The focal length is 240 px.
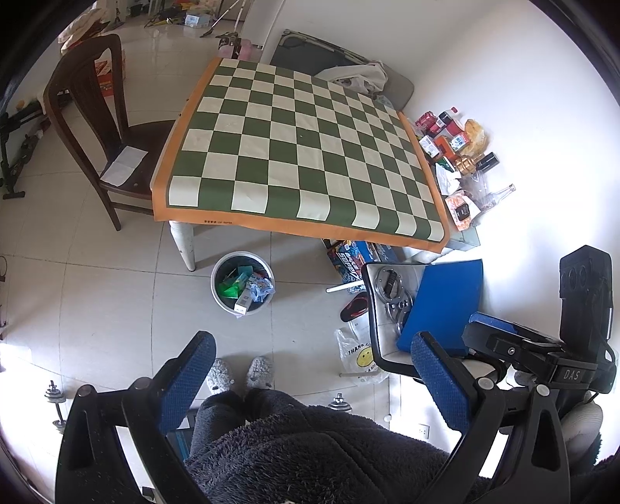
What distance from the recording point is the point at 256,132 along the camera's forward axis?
55.1 cm

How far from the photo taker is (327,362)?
1212 millimetres

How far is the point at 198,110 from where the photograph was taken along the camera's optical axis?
0.503 m

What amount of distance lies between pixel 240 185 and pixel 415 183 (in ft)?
2.031

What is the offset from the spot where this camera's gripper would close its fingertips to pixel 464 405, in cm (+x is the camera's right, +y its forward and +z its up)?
(5.7, -6.8, -1.8)

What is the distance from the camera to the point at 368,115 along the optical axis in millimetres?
818

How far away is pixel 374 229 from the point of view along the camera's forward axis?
63.5cm

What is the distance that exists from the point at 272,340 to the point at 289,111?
3.285 feet

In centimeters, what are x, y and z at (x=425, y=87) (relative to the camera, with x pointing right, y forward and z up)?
(74.6, 110.4, 115.7)

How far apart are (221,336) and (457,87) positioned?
1848 mm

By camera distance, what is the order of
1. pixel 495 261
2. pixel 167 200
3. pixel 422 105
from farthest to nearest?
pixel 422 105, pixel 495 261, pixel 167 200

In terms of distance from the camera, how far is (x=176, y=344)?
936 mm

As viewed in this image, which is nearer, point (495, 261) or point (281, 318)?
point (495, 261)

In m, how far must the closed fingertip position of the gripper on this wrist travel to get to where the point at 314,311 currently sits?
1.165

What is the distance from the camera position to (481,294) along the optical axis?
2.570 feet

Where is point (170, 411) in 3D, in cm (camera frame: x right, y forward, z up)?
(-5.7, 6.9, -5.9)

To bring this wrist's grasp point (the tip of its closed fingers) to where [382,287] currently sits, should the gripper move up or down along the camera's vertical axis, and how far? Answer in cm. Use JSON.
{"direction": "down", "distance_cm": 6.2}

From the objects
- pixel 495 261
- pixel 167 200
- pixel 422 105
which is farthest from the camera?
pixel 422 105

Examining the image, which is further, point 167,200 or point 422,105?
point 422,105

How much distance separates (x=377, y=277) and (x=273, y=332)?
581 millimetres

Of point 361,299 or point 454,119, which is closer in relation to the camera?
point 454,119

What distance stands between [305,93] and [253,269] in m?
0.748

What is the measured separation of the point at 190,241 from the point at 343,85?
127.0 cm

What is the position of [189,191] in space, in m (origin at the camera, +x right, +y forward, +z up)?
(-0.257, 0.434, 0.150)

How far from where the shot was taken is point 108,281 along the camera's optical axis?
2.818 feet

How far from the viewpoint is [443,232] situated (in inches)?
29.42

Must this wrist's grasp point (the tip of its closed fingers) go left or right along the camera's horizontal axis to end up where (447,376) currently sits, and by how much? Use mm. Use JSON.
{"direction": "right", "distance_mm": 56}
